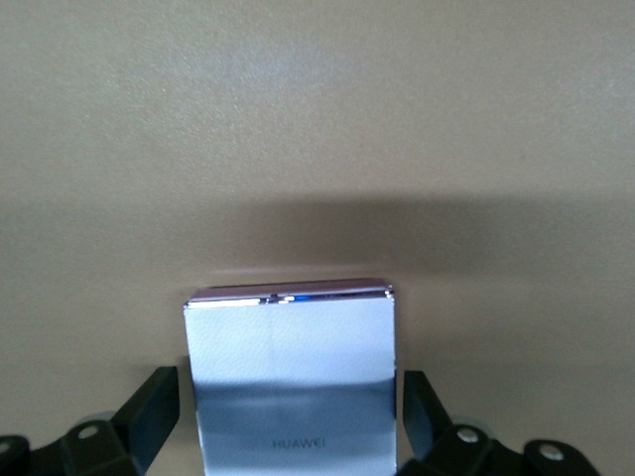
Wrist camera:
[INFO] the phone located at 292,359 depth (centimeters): 13.5
